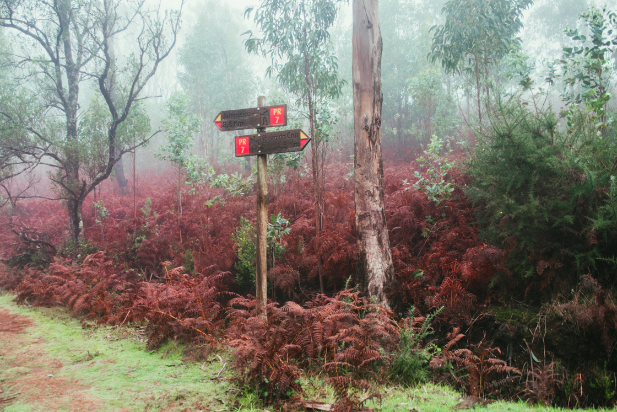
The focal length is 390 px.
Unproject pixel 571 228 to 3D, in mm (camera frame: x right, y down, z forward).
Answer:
(3696, 321, 5710)

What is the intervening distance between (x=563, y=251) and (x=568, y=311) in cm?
99

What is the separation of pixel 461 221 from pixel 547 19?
128 feet

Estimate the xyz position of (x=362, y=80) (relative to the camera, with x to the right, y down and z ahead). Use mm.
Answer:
(871, -2067, 6538)

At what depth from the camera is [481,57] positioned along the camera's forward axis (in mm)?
11964

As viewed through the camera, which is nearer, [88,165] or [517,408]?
[517,408]

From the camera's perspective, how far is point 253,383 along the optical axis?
4107 mm

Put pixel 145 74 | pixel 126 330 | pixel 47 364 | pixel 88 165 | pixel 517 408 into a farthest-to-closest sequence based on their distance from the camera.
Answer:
pixel 145 74, pixel 88 165, pixel 126 330, pixel 47 364, pixel 517 408

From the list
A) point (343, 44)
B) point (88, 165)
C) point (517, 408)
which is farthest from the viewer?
point (343, 44)

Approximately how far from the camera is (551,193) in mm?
5898

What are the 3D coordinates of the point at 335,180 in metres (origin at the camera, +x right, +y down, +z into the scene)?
(0.85, -0.84, 12.84)

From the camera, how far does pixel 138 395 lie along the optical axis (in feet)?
13.7

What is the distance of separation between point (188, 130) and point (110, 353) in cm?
931

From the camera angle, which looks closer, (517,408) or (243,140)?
(517,408)

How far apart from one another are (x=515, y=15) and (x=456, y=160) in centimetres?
438

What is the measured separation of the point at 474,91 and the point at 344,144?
29.7 ft

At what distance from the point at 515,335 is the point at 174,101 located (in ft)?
41.6

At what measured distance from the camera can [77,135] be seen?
1145 cm

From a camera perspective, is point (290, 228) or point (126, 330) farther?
point (290, 228)

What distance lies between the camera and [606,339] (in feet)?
14.8

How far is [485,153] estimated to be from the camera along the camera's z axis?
21.9ft

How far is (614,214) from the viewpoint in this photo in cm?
518

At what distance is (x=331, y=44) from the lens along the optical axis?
35.0 ft
